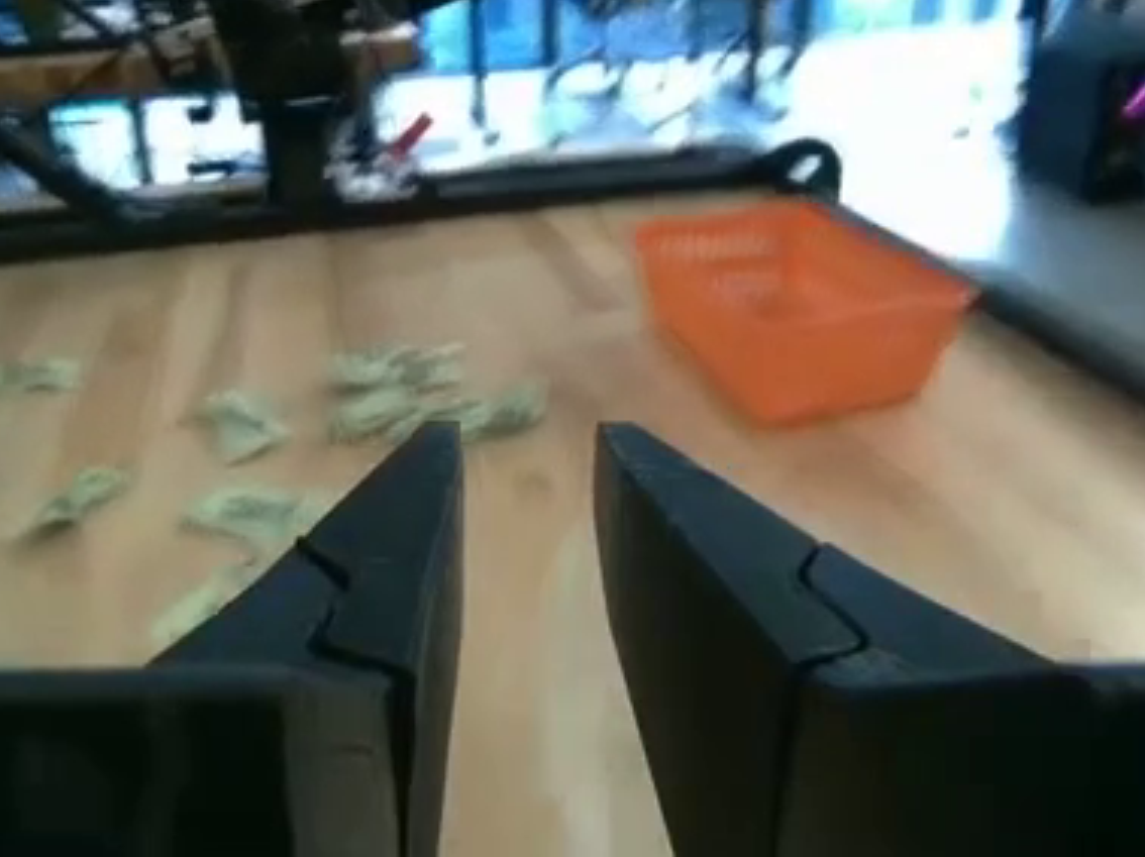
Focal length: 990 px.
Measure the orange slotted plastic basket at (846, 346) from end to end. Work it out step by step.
Real size ≈ 15.8 cm
Opposite edges: (638, 236), (924, 382)
Size in the image = √((924 - 638)² + (382 - 236)²) = 321 px
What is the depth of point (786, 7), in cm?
421.8
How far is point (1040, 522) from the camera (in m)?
0.372
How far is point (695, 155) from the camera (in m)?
0.813
